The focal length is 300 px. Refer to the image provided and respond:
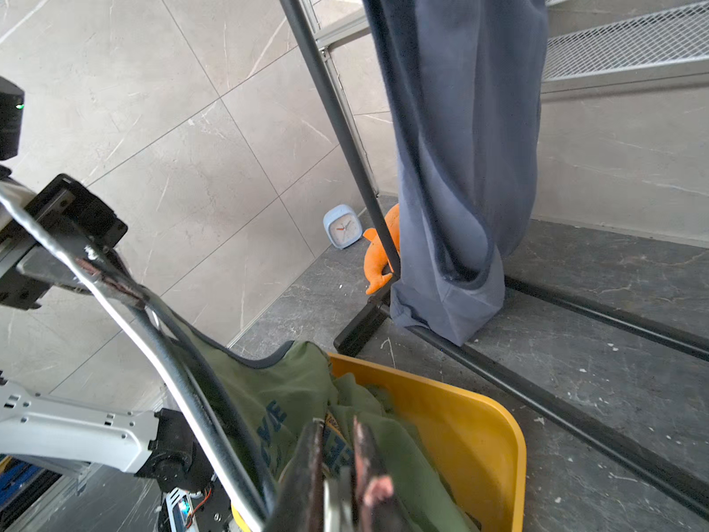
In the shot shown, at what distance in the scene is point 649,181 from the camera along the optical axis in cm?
48.6

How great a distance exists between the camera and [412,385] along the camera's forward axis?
43.0 cm

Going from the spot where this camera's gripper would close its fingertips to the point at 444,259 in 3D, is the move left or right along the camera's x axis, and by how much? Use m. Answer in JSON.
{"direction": "right", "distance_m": 0.076}

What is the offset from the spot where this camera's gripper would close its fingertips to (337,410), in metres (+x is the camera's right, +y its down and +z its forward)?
(-0.019, 0.119, 0.279)

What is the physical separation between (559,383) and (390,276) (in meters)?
0.336

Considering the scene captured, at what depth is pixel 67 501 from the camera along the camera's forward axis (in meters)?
0.609

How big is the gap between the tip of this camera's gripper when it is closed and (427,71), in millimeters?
192

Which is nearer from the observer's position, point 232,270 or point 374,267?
point 374,267

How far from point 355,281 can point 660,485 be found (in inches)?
21.20

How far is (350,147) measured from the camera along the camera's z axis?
17.86 inches

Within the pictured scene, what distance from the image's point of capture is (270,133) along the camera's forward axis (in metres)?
0.747

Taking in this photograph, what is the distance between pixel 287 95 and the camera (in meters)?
0.752

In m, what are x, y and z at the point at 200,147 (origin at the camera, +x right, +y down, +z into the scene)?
(-0.348, -0.246, 0.655)

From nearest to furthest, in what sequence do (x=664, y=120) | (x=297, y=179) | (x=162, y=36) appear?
(x=664, y=120)
(x=162, y=36)
(x=297, y=179)

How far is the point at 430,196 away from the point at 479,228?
0.145 ft

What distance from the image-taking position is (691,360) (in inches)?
15.04

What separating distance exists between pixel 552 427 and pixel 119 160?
833mm

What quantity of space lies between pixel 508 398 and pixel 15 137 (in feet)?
1.973

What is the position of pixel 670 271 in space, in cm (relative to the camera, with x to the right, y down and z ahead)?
(46.9, 0.8, 46.2)

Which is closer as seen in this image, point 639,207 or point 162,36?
point 639,207

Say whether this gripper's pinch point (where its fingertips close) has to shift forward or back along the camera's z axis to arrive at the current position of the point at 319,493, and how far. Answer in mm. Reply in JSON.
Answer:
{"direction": "back", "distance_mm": 32}

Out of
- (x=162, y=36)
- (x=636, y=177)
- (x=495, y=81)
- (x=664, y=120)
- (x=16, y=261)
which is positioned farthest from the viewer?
(x=162, y=36)

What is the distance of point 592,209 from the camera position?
1.866 ft

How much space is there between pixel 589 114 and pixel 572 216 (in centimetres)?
18.7

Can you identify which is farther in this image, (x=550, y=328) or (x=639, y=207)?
(x=639, y=207)

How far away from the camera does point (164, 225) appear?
649mm

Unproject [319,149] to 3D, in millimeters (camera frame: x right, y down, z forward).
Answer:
(-102, -311, 849)
